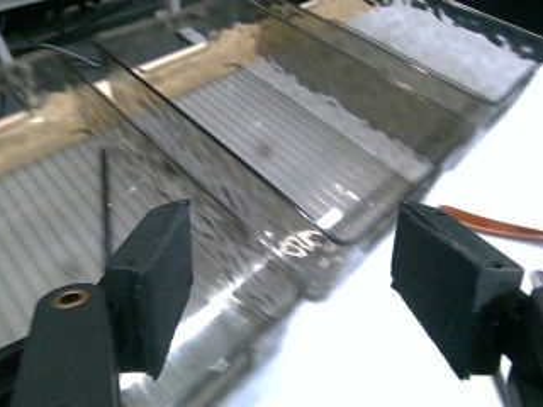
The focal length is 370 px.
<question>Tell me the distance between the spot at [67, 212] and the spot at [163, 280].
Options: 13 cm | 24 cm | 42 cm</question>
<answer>24 cm</answer>
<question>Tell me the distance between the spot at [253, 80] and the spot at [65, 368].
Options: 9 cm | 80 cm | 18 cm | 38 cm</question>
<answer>38 cm</answer>
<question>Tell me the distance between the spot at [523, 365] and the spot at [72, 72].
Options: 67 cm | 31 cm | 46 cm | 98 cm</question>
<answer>31 cm</answer>
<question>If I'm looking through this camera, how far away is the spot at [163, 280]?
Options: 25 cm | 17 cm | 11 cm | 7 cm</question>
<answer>7 cm</answer>
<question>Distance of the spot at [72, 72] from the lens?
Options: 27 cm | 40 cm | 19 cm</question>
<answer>27 cm</answer>
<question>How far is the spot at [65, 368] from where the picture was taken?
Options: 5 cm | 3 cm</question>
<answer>5 cm</answer>
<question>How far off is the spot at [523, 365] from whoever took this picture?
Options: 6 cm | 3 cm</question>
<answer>6 cm</answer>
